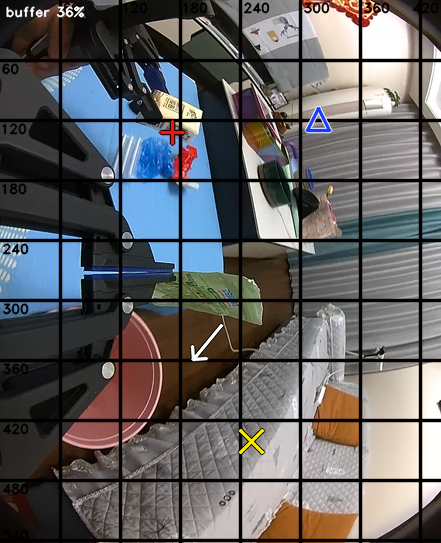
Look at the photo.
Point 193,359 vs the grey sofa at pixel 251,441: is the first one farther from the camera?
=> Yes
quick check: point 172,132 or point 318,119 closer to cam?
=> Point 172,132
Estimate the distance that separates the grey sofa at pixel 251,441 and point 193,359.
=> 45.6 centimetres
